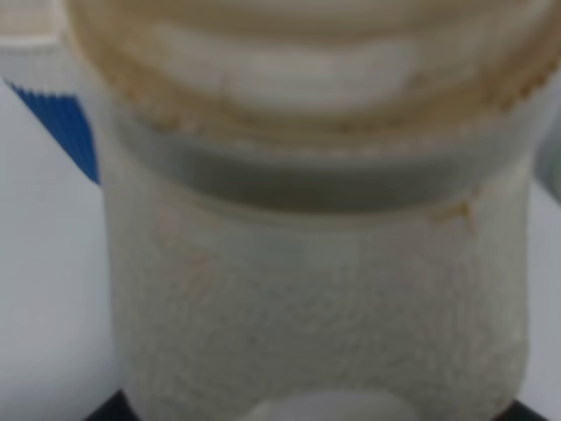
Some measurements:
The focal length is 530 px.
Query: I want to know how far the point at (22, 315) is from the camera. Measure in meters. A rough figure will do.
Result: approximately 0.17 meters
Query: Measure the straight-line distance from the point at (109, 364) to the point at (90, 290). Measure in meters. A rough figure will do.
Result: approximately 0.03 meters
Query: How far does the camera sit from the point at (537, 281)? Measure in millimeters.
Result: approximately 166 millimeters
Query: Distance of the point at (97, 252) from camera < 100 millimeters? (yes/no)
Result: no
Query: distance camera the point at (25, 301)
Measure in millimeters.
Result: approximately 172 millimeters
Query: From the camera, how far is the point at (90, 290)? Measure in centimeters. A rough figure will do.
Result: approximately 17 centimeters
